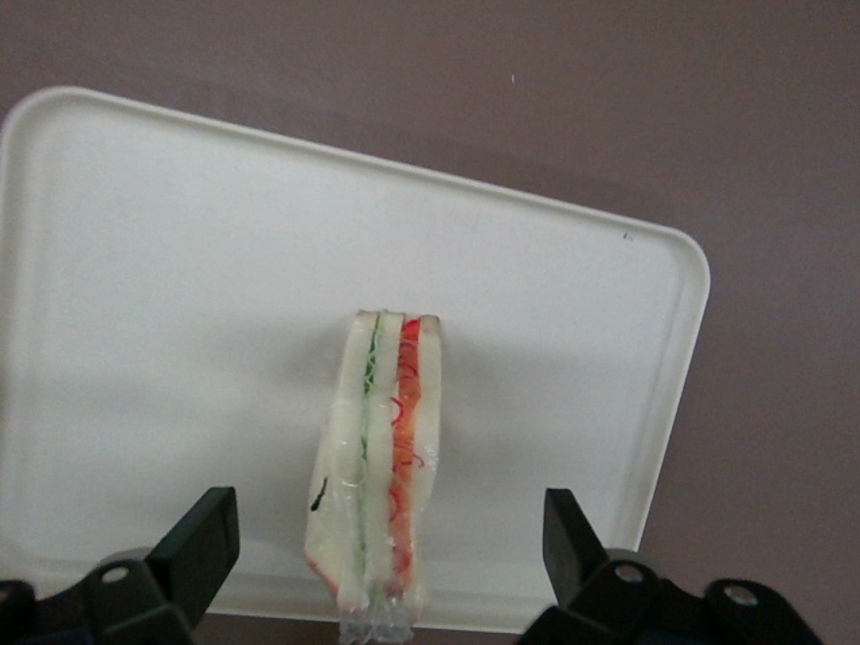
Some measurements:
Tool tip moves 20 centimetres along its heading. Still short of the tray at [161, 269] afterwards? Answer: no
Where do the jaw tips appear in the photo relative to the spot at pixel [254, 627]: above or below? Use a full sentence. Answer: In the photo, the jaw tips are above the spot at pixel [254, 627].
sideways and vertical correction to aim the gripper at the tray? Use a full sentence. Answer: Centering the claw on the tray means moving it 12.9 centimetres left and 6.5 centimetres up.
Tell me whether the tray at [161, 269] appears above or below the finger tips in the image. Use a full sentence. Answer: The tray at [161, 269] appears above the finger tips in the image.
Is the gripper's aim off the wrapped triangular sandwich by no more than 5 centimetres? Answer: yes
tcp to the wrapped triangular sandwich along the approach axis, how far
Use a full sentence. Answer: Along the gripper's pointing direction, the wrapped triangular sandwich lies ahead of the fingertips by 6.7 centimetres.
